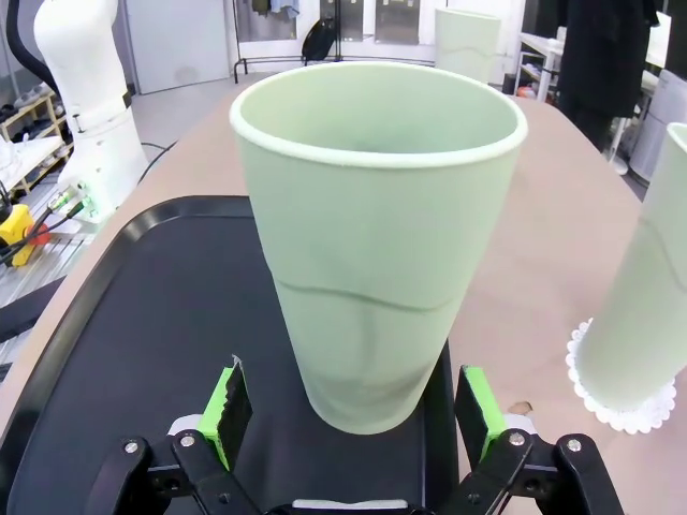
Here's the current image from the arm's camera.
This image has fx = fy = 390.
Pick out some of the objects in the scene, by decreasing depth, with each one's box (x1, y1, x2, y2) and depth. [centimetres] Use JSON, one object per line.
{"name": "black backpack", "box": [302, 17, 336, 63], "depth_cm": 316.8}
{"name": "wooden shoe rack", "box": [0, 92, 73, 193], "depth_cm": 209.5}
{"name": "light green cup", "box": [435, 8, 501, 84], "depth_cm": 39.7}
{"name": "black tray", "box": [0, 197, 457, 515], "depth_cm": 26.4}
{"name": "white paper doily", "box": [566, 319, 676, 435], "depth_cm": 18.8}
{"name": "light green cup", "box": [576, 123, 687, 411], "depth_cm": 16.3}
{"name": "light green cup", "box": [230, 62, 527, 433], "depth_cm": 8.0}

